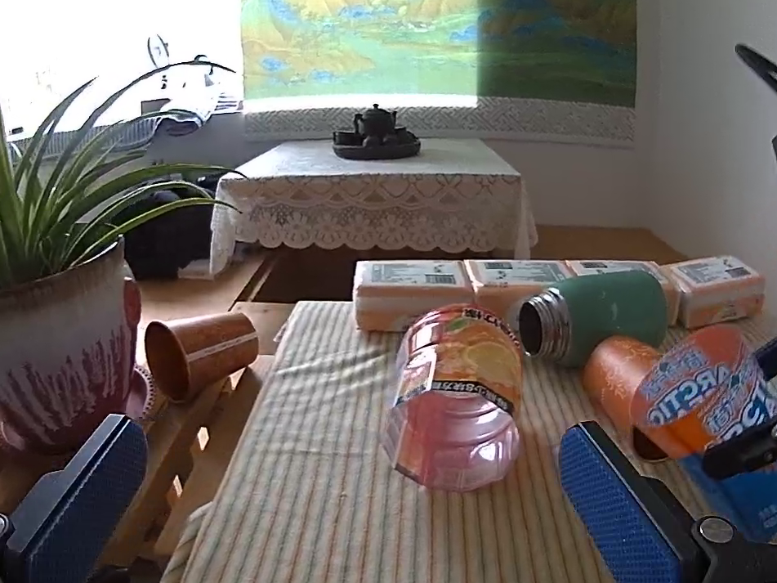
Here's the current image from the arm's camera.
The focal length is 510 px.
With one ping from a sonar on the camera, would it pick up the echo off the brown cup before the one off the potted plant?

no

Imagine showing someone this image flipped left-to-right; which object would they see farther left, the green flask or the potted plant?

the green flask

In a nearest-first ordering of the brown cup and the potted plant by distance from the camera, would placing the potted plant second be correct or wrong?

wrong

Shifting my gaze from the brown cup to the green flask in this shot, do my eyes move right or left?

right

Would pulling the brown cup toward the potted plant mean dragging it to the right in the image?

no

